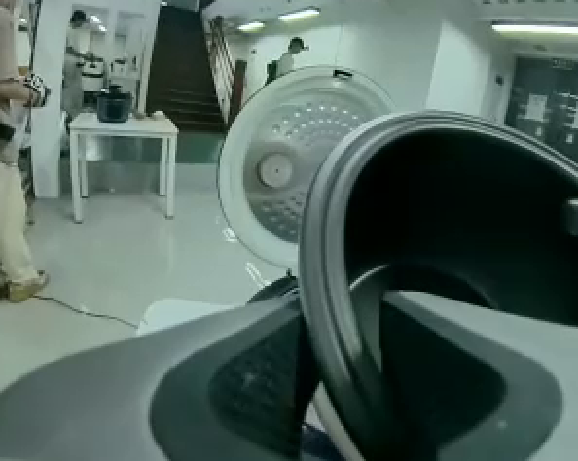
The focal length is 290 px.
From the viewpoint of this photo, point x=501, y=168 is 161mm away.
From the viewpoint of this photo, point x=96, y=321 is 1441mm away.
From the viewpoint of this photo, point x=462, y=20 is 2494mm away.
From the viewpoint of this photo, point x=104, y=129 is 1893mm away.
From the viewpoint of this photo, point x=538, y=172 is 155mm away.
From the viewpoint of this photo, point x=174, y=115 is 4252mm away.
